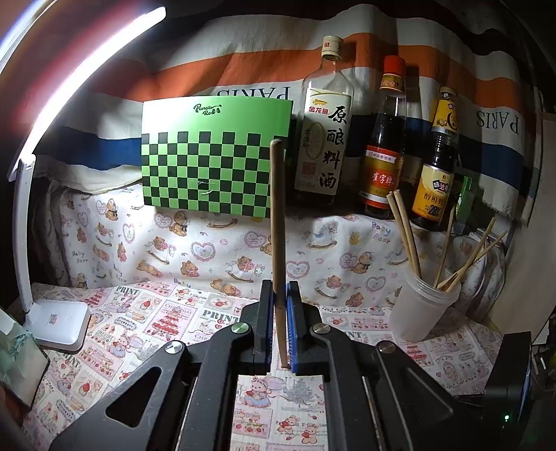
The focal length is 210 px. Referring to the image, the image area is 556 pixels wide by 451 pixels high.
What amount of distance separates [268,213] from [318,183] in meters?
0.087

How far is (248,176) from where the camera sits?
223mm

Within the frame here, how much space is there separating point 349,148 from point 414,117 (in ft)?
0.440

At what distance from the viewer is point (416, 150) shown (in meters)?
0.276

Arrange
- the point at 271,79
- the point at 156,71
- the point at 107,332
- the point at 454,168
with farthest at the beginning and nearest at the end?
the point at 271,79 > the point at 454,168 > the point at 156,71 > the point at 107,332

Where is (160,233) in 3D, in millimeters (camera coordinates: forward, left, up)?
(278, 168, -3)

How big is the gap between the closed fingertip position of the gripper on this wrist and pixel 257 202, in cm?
12.7

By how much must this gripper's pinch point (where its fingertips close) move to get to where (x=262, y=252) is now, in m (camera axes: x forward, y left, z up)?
(0.160, 0.019, 0.006)

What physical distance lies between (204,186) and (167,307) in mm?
186

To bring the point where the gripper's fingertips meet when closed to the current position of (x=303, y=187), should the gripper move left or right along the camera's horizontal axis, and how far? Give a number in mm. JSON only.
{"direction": "right", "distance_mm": 36}

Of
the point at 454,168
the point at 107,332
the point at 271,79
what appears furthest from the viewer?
the point at 271,79

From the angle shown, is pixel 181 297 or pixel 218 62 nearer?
pixel 218 62

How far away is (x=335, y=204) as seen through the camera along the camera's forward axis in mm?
302

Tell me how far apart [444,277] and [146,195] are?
456 mm

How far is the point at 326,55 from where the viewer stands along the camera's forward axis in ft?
0.692

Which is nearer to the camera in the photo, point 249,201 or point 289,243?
point 249,201

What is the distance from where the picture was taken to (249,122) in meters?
0.196

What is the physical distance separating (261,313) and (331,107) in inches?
9.89

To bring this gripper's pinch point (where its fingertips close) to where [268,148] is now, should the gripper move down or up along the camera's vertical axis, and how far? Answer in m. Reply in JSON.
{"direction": "up", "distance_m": 0.121}

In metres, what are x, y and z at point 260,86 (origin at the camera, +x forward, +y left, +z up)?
(0.302, 0.027, 0.248)

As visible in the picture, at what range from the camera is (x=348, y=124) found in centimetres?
24.3

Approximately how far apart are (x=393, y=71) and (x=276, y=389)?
0.439 metres

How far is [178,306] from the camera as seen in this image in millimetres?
280

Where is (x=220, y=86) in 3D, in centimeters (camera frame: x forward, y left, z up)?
(28.1, 9.2, 23.8)

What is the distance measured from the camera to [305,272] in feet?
0.991

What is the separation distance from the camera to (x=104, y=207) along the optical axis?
0.263 meters
